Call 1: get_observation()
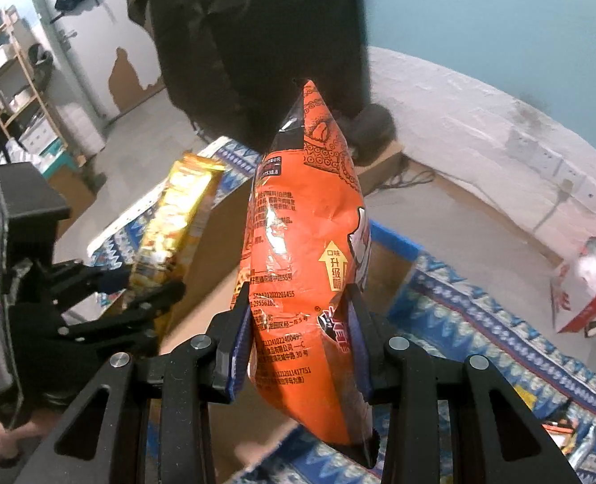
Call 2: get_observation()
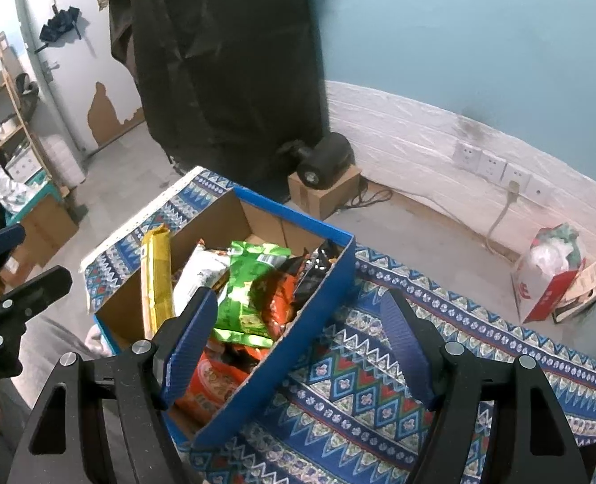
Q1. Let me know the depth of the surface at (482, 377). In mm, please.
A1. 57 mm

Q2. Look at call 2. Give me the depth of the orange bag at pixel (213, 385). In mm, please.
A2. 258 mm

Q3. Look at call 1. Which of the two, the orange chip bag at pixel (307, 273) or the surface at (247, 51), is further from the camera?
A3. The surface at (247, 51)

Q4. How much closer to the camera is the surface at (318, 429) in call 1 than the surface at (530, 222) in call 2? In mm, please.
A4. 539 mm

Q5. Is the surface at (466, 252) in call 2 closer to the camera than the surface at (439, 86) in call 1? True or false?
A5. False

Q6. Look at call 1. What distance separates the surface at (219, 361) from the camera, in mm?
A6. 73 mm

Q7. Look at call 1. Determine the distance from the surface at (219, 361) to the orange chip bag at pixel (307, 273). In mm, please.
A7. 46 mm

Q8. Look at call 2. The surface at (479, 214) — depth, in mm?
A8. 775 mm

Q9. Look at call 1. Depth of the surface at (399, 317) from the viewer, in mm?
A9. 304 mm

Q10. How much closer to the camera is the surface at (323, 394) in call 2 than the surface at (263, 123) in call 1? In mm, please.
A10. 385 mm

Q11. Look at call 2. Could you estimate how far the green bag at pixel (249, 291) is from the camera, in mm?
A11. 293 mm

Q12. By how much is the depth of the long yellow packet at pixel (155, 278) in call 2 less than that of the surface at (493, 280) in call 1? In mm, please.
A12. 345 mm

